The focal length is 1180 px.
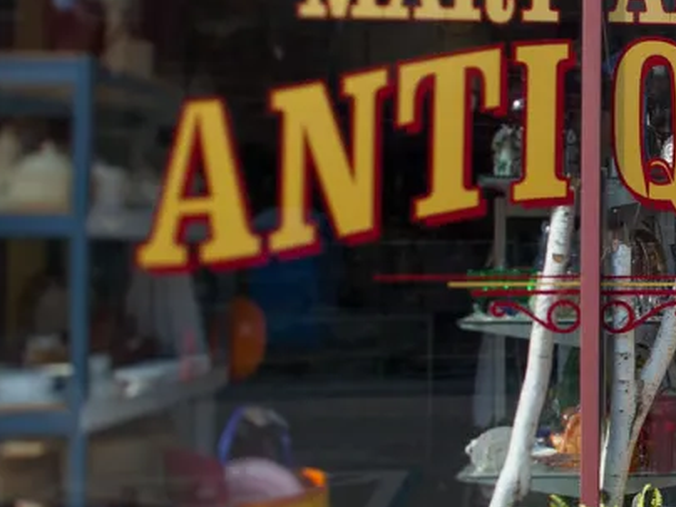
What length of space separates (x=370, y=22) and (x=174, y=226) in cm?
93

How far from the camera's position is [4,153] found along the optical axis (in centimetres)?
413

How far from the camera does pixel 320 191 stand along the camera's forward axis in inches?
157

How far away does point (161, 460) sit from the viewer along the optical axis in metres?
4.06

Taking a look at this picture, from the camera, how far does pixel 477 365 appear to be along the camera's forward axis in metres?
3.96

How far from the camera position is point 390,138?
3.99 m

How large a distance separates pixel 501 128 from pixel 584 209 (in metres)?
0.40

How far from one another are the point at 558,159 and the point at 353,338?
0.91 meters

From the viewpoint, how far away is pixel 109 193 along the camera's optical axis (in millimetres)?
4058

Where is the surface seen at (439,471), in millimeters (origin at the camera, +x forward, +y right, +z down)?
(4019, 345, 743)

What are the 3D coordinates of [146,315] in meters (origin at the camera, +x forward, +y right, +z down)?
(4.03, -0.61, 0.21)

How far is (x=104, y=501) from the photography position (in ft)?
13.3

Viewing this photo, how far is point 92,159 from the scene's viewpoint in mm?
4076

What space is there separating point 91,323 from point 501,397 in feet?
4.46

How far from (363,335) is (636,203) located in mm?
1015

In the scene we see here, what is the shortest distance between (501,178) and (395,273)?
477mm

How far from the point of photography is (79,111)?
4089 millimetres

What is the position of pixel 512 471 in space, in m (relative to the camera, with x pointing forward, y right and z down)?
(3.88, 0.58, 0.72)
